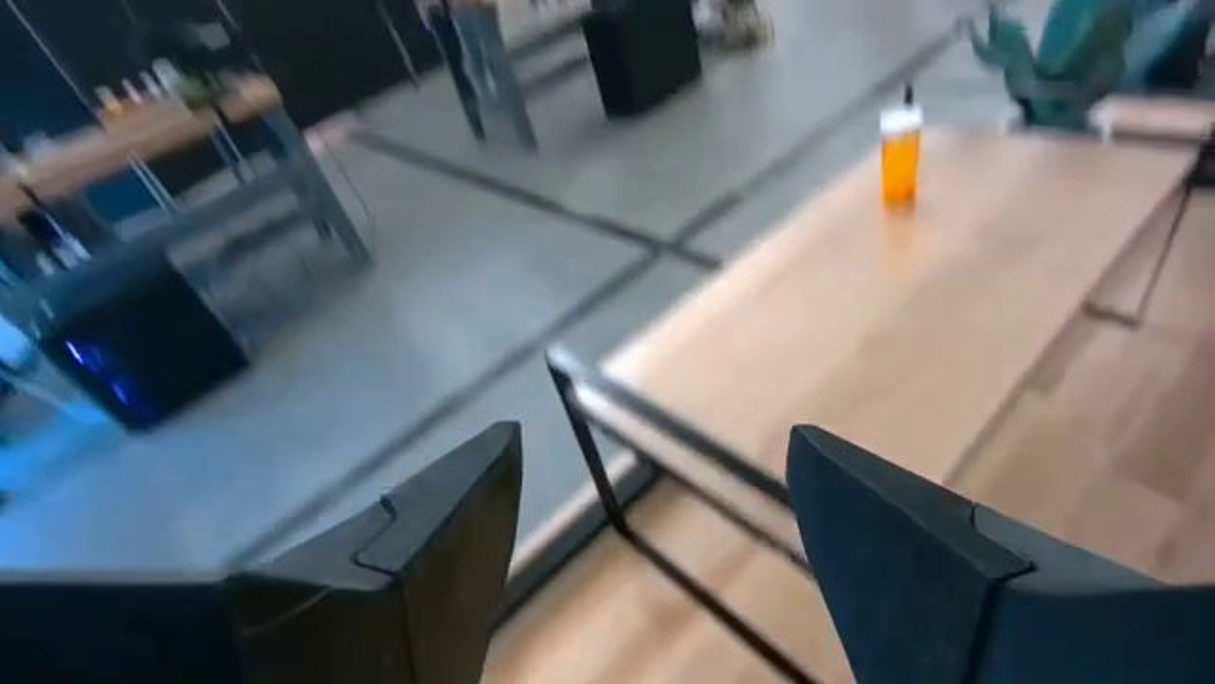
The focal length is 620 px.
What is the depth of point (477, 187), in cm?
333.1
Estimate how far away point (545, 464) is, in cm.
171.7
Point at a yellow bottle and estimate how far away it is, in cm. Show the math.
Pixel: (900, 124)
Edges: (900, 105), (900, 208)
Size in pixels = 208 - 105 = 103 px
Actual size: about 7.0 cm
Depth = focal length * actual size / size in pixels = 620 * 7.0 / 103 = 42.1 cm
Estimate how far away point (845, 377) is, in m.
0.332
